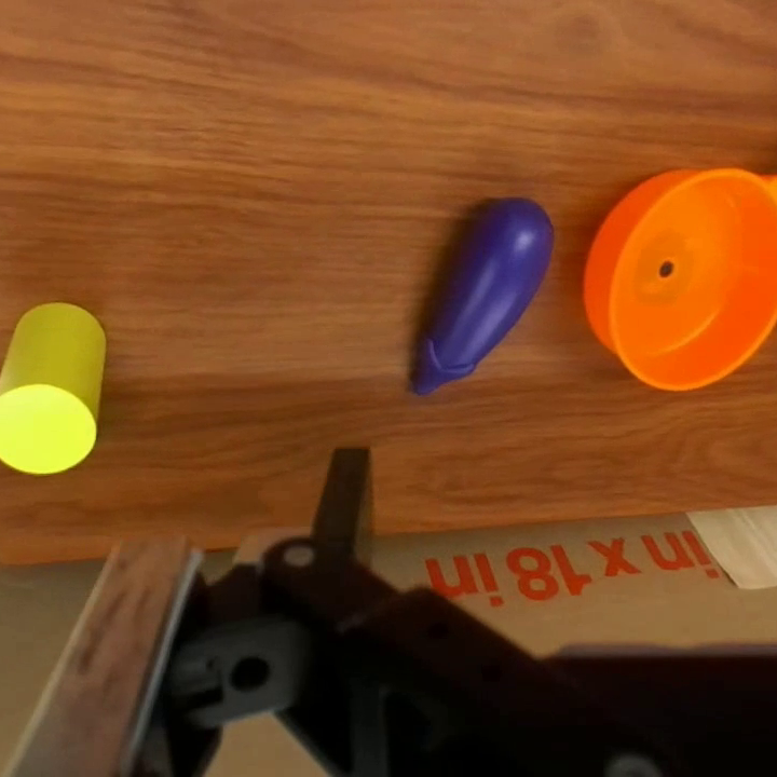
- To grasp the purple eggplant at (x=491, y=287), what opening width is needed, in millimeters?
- I'd put it at 29 millimeters.
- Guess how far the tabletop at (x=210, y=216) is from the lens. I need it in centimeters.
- Depth: 27.2 centimeters.
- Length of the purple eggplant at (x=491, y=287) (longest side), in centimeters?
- I make the purple eggplant at (x=491, y=287) about 7.3 centimeters.
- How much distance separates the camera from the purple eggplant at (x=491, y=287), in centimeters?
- The camera is 28.1 centimeters from the purple eggplant at (x=491, y=287).
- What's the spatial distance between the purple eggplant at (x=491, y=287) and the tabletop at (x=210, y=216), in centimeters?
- My estimate is 10.0 centimeters.
